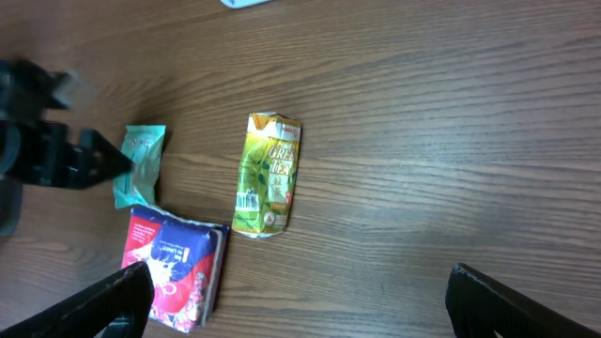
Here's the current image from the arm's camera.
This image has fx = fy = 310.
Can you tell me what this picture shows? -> A close view from above of a brown wooden surface with three small colorful packets on it, a blurry black mechanical object at the left, and dark gripper tips at the bottom corners.
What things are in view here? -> A yellow-green packet, a pink and purple packet, a teal packet, a blurry black mechanical object, black gripper tips, and part of a pale object at the top edge.
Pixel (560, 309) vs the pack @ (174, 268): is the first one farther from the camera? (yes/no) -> No.
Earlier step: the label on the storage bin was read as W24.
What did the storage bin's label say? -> W24
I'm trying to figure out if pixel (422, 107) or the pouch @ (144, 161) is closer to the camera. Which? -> pixel (422, 107)
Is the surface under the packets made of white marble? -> No, it's brown with wood grain.
